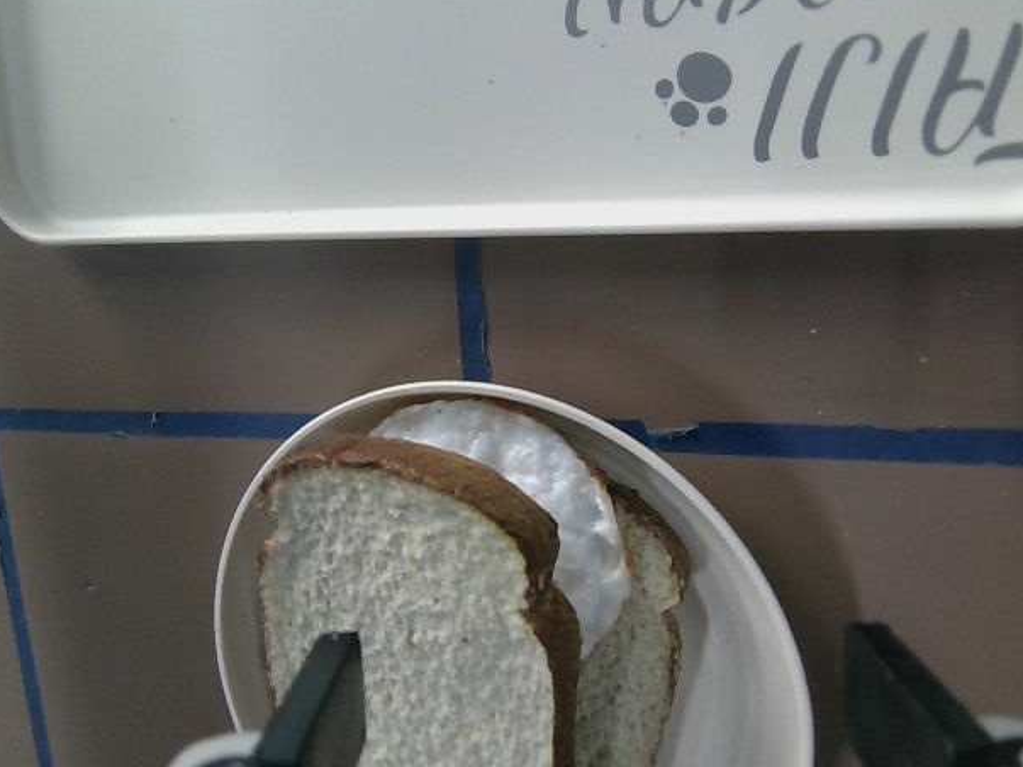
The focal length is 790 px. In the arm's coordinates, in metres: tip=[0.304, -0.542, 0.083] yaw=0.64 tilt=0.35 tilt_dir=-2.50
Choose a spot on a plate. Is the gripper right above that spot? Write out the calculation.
Plate: at (742, 711)
Spot straight below the gripper: (665, 535)
Error right in the image ≈ 0.020 m
Error up in the image ≈ -0.056 m
Image right, in the arm's axes = (cos(yaw), sin(yaw)) = (cos(0.64), sin(0.64)) = (0.802, 0.597)
Image up, in the arm's axes = (-sin(yaw), cos(yaw)) = (-0.597, 0.802)
Move = error right · image right + error up · image up = 0.020 · (0.802, 0.597) + (-0.056) · (-0.597, 0.802) = (0.049, -0.033) m
Goal = tip + move = (0.304, -0.542) + (0.049, -0.033) = (0.353, -0.575) m
Distance to move = √(0.049² + (-0.033)²) = 0.059 m
Lined up (within 0.02 m)? 0.059 ≥ 0.02, so no
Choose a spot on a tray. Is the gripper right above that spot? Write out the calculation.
Tray: at (187, 95)
Spot straight below the gripper: (665, 535)
Error right in the image ≈ -0.167 m
Error up in the image ≈ 0.139 m
Image right, in the arm's axes = (cos(yaw), sin(yaw)) = (cos(0.64), sin(0.64)) = (0.802, 0.597)
Image up, in the arm's axes = (-sin(yaw), cos(yaw)) = (-0.597, 0.802)
Move = error right · image right + error up · image up = -0.167 · (0.802, 0.597) + 0.139 · (-0.597, 0.802) = (-0.217, 0.012) m
Goal = tip + move = (0.304, -0.542) + (-0.217, 0.012) = (0.087, -0.530) m
Distance to move = √((-0.217)² + 0.012²) = 0.217 m
Lined up (within 0.02 m)? 0.217 ≥ 0.02, so no
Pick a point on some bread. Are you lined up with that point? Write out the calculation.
Bread: at (406, 545)
Spot straight below the gripper: (665, 535)
Error right in the image ≈ -0.066 m
Error up in the image ≈ 0.002 m
Image right, in the arm's axes = (cos(yaw), sin(yaw)) = (cos(0.64), sin(0.64)) = (0.802, 0.597)
Image up, in the arm's axes = (-sin(yaw), cos(yaw)) = (-0.597, 0.802)
Move = error right · image right + error up · image up = -0.066 · (0.802, 0.597) + 0.002 · (-0.597, 0.802) = (-0.054, -0.038) m
Goal = tip + move = (0.304, -0.542) + (-0.054, -0.038) = (0.250, -0.580) m
Distance to move = √((-0.054)² + (-0.038)²) = 0.066 m
Lined up (within 0.02 m)? 0.066 ≥ 0.02, so no
